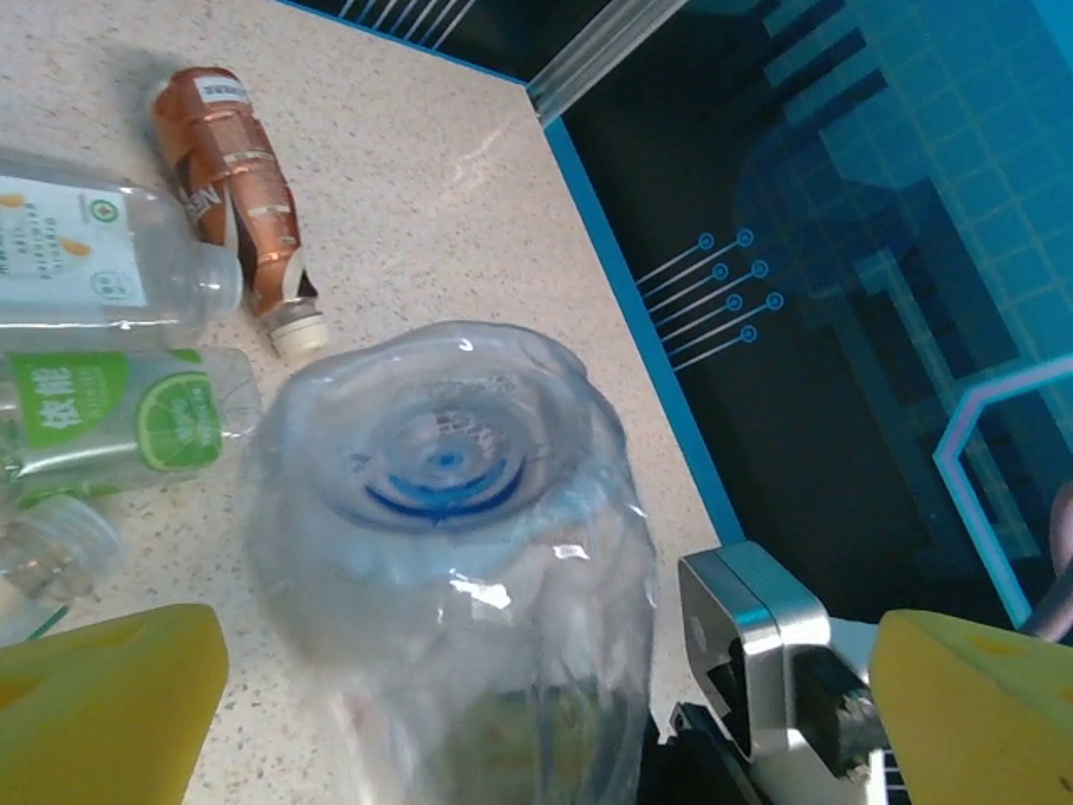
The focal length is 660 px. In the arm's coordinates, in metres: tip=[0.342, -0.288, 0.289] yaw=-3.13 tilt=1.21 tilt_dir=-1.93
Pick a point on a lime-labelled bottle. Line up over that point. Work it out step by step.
Lime-labelled bottle: pixel (94, 423)
Spot straight below the gripper: (67, 756)
Error right in the image ≈ -0.044 m (measured in the arm's xy plane; from this camera angle, the point appears right of the landing spot)
Error up in the image ≈ 0.113 m
Image right, in the arm's axes = (cos(yaw), sin(yaw)) = (cos(-3.13), sin(-3.13)) = (-1.000, -0.012)
Image up, in the arm's axes = (-sin(yaw), cos(yaw)) = (0.012, -1.000)
Move = error right · image right + error up · image up = -0.044 · (-1.000, -0.012) + 0.113 · (0.012, -1.000) = (0.045, -0.112) m
Target = tip + move = (0.342, -0.288) + (0.045, -0.112) = (0.387, -0.400) m
Length of the move = √(0.045² + (-0.112)²) = 0.121 m
Already lined up (within 0.02 m)? 0.121 ≥ 0.02, so no
